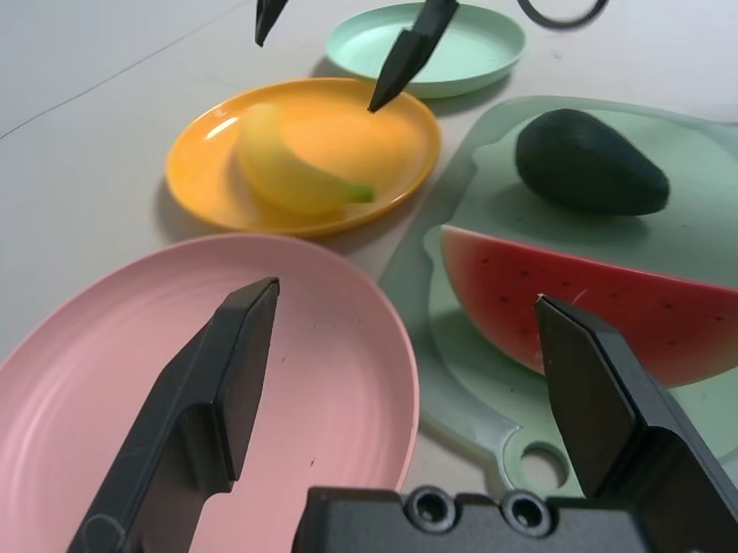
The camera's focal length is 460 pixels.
[request] How do the pink plate near (337, 421) and the watermelon near (677, 323) compare, which is closer to the camera? Answer in a sentence.
[reply] Pretty sure it's the watermelon.
[request] What is the true length of the avocado near (572, 158), not its size in pixels? Answer in a sentence.
[reply] It's 83 mm long.
[request] distance camera the banana near (288, 183)
Tell me briefly.
[reply] Estimated at 266 mm.
[request] Estimate depth: the avocado near (572, 158). Tell me briefly.
[reply] 238 mm from the camera.
